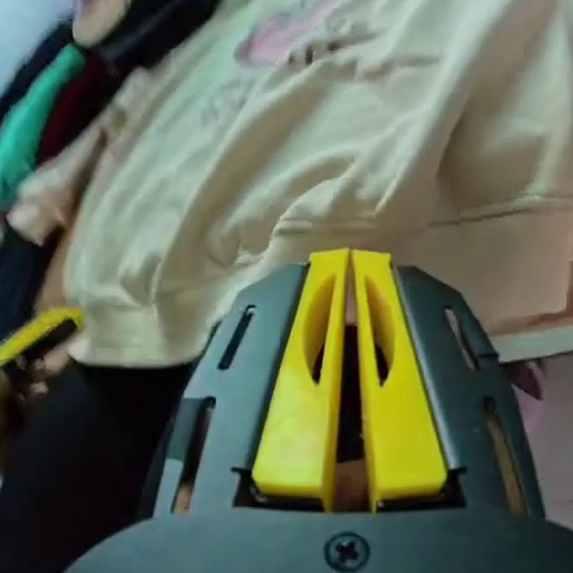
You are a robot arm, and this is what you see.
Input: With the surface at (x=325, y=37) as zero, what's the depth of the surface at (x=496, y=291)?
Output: -0.163 m
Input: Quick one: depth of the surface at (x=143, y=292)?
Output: 0.356 m
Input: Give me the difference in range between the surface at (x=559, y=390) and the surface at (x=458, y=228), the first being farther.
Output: 0.339 m
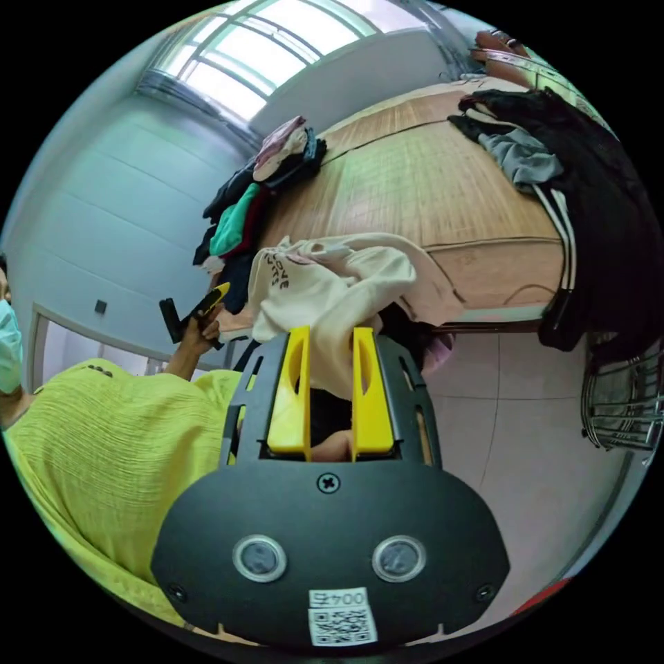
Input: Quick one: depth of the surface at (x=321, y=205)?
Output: 0.615 m
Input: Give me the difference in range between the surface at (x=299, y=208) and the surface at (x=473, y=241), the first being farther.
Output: 0.439 m
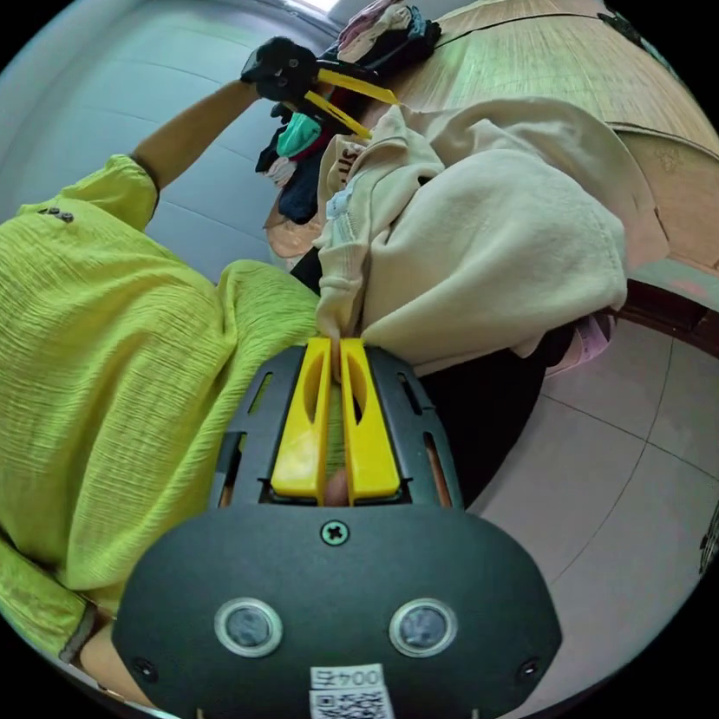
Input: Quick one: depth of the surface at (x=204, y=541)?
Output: 0.039 m
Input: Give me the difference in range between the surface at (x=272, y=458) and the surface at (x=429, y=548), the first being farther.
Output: 0.021 m
